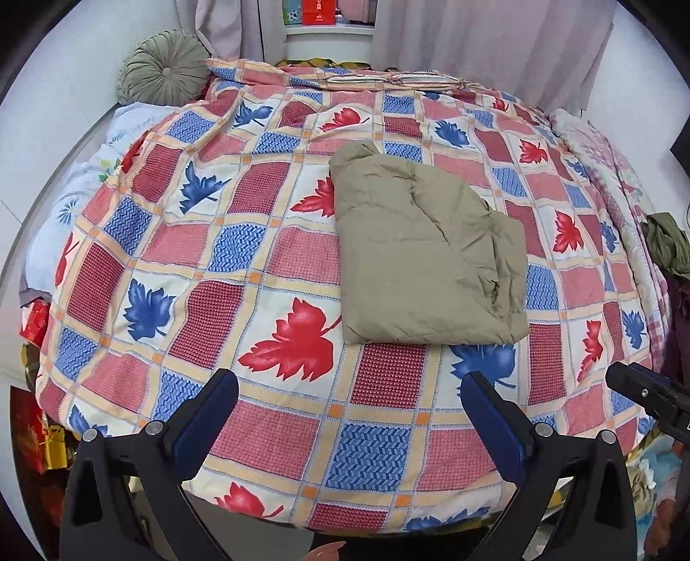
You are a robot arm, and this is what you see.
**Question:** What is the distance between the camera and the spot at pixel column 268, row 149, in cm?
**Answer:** Close to 53.2 cm.

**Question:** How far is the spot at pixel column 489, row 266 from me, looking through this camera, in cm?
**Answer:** Looks like 34.5 cm.

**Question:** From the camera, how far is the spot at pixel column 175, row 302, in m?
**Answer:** It's about 0.391 m away.

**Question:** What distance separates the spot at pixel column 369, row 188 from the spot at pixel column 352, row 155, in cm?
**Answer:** The distance is about 9.8 cm.

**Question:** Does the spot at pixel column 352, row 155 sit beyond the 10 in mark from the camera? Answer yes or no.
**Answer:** Yes

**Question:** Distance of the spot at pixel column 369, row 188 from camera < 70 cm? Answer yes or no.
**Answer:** Yes

